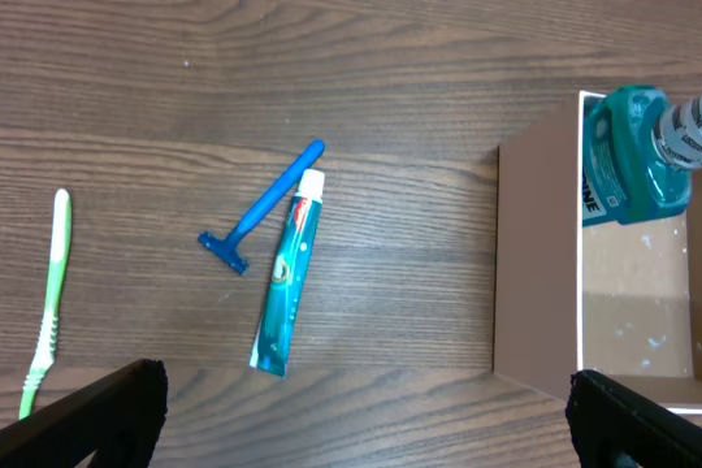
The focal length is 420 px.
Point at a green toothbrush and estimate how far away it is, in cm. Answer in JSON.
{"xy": [61, 220], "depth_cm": 28.3}
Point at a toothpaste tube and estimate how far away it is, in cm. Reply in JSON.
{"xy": [273, 339], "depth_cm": 28.4}
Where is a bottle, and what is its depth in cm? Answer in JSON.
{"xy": [654, 141], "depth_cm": 21.0}
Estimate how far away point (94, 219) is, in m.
0.290
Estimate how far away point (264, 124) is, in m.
0.319
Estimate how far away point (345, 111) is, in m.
0.332
